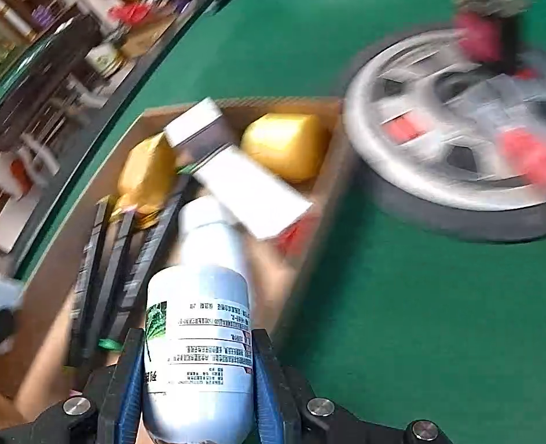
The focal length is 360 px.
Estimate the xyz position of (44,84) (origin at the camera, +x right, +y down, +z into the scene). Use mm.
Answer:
(-1040, -689, 1350)

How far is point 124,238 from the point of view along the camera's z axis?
0.242 metres

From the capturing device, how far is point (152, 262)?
22.9 cm

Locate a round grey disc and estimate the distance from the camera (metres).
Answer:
[465, 136], 0.210 metres

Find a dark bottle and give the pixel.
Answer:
(483,15)

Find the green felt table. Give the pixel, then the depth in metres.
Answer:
[461, 339], 0.153 metres

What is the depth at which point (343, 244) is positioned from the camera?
8.15 inches

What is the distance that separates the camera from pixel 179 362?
3.59 inches

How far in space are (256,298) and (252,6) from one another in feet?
1.441

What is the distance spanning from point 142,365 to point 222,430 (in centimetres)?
3.1

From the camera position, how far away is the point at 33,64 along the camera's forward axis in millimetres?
1272

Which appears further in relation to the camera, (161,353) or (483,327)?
(483,327)

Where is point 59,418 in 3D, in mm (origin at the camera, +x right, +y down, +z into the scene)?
(-45, 44, 60)

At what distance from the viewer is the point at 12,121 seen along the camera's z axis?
48.44 inches

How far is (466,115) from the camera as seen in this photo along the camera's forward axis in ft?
0.718

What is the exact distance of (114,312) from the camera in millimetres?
216

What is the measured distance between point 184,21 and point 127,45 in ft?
7.706

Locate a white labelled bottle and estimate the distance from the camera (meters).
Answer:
(200, 339), 0.096 meters

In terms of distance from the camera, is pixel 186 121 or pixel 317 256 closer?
pixel 317 256

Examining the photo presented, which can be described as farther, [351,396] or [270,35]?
[270,35]

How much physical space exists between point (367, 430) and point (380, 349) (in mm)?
99
